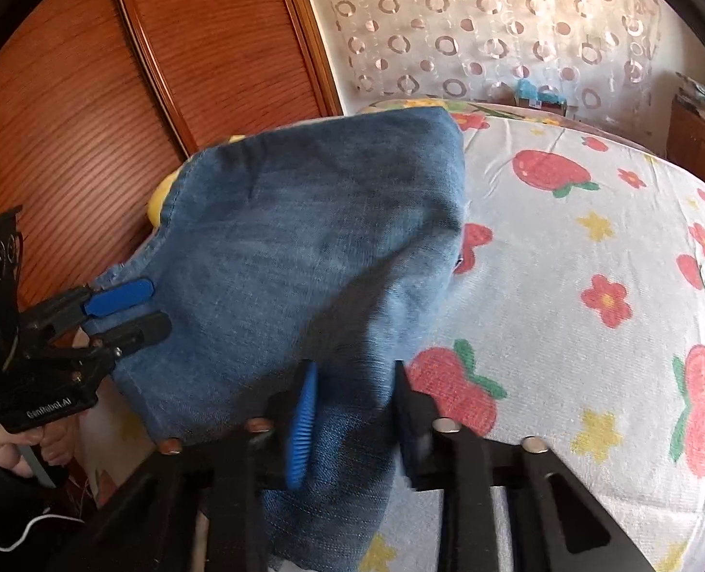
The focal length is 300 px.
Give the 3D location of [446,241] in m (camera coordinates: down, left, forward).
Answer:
(-0.022, -0.046, 0.142)

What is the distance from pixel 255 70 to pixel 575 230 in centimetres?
105.3

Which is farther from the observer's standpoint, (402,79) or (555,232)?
(402,79)

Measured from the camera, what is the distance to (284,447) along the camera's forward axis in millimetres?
69

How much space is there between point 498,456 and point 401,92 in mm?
2146

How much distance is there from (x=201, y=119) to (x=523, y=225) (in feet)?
2.90

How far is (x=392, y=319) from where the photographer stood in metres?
0.12

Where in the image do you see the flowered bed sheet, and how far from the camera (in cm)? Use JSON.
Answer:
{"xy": [570, 254], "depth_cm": 14.1}

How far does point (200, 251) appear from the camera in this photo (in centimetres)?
19.0

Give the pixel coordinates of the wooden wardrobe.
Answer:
(112, 86)

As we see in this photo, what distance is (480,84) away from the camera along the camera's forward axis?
141.5 cm

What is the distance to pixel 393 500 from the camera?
89 millimetres

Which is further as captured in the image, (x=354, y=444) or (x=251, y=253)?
(x=251, y=253)

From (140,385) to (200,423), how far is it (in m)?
0.05

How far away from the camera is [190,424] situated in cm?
11.6

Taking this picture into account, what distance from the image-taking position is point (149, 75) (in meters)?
0.51

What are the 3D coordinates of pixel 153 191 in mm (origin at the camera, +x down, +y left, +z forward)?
(-263, 542, 659)

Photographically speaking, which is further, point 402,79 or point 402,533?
point 402,79

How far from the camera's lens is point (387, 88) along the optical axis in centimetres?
171.8
